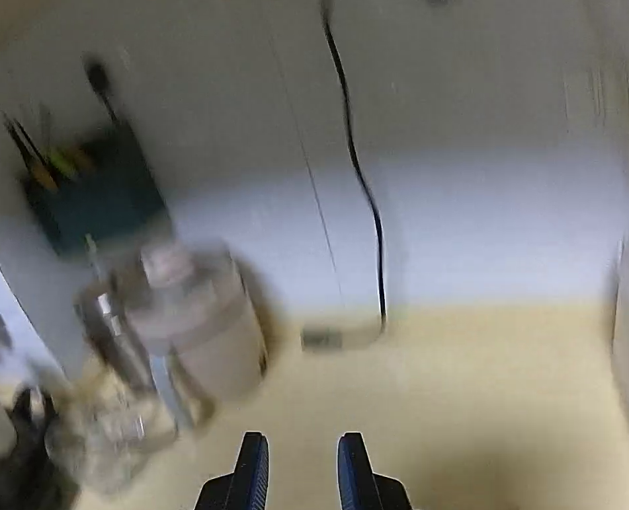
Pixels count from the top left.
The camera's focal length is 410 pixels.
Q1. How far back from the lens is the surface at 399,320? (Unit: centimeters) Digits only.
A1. 59.1

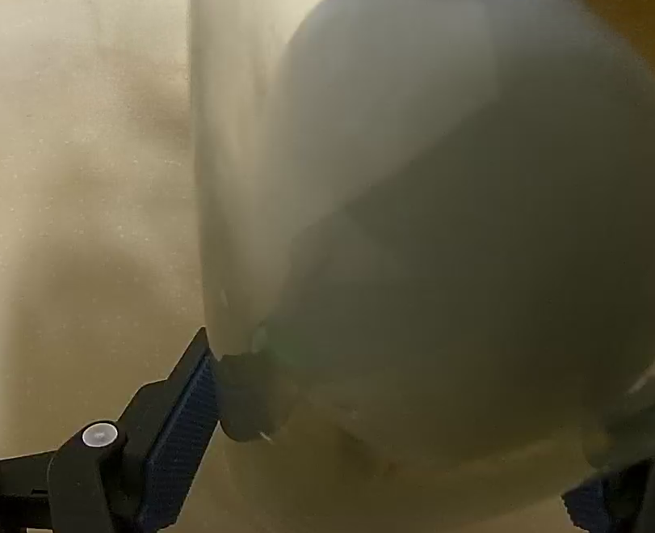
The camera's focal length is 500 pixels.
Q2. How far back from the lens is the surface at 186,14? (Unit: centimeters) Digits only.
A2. 29.1

